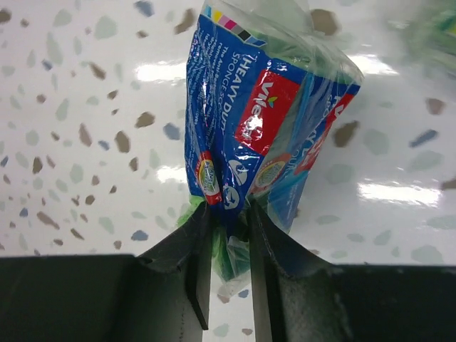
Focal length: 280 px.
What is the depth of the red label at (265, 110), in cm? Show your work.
Physical size ≈ 2.8 cm
Opposite edges: (247, 146), (282, 77)
Size in the image = √((282 - 247)² + (146 - 77)²) = 77 px
Depth = focal length · physical size / size in the image = 280 · 2.8 / 77 = 10.2 cm
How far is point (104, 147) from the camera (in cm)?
24.7
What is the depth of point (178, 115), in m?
0.217
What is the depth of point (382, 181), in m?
0.186
